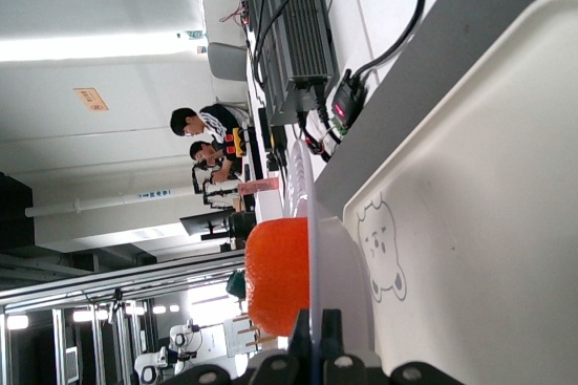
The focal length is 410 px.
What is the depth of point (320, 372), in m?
0.12
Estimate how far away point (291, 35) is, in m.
0.48
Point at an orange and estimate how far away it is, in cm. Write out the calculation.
Position in the image: (276, 247)
Endpoints: (275, 219), (279, 334)
Apparent span = √((279 - 275)² + (334 - 219)²) = 115 px
Actual span ≈ 5.6 cm
Distance = focal length × actual span / apparent span = 410 × 5.6 / 115 = 20.0 cm
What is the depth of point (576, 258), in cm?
17.2
